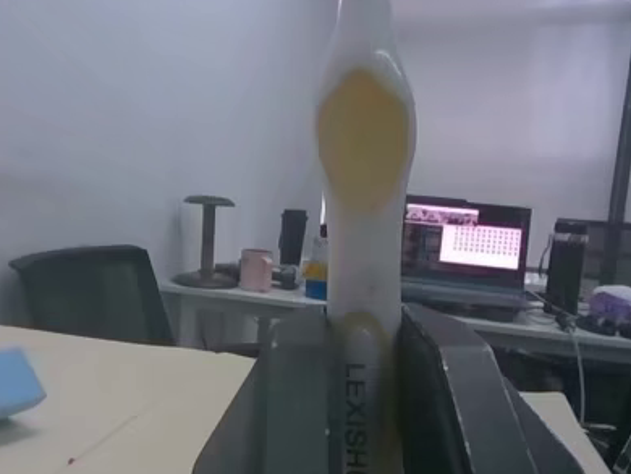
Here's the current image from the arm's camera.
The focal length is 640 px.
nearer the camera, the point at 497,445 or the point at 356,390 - the point at 497,445
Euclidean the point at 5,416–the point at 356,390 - 50 cm
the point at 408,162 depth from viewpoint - 9 cm
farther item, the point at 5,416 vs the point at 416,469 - the point at 5,416
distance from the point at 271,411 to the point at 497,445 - 2 cm
